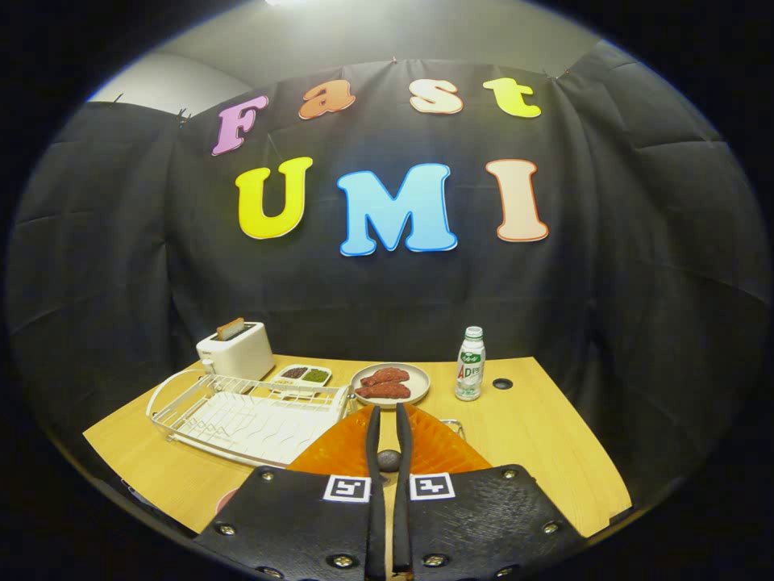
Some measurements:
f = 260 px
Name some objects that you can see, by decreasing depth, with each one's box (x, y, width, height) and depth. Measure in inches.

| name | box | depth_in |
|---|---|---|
| yellow letter U | [235, 157, 78, 82] | 31.5 |
| blue letter M | [337, 163, 120, 93] | 28.4 |
| reddish-brown meat piece | [360, 367, 50, 20] | 26.7 |
| round plate | [352, 362, 78, 47] | 25.6 |
| white toaster | [196, 322, 79, 58] | 25.3 |
| reddish-brown meat piece | [356, 382, 54, 17] | 23.9 |
| white plastic bottle | [455, 326, 30, 75] | 21.0 |
| white dish rack | [145, 369, 205, 98] | 18.4 |

